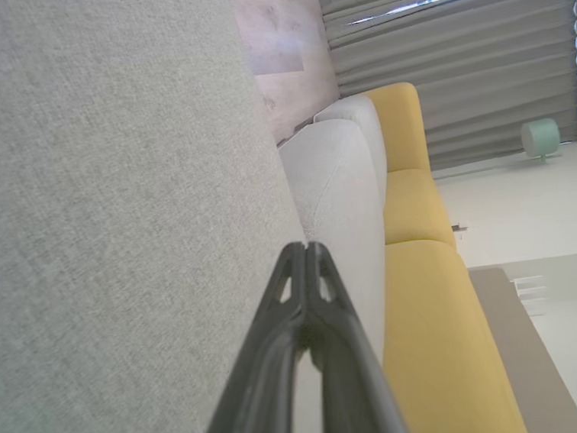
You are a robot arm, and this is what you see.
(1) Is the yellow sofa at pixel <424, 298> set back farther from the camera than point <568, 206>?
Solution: No.
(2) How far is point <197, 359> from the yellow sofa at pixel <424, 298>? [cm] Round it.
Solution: 123 cm.
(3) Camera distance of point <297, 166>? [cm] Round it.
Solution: 87 cm.
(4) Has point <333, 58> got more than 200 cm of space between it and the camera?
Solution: Yes.
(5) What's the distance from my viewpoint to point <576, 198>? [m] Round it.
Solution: 2.28 m.
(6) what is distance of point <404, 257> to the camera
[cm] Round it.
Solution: 159 cm.
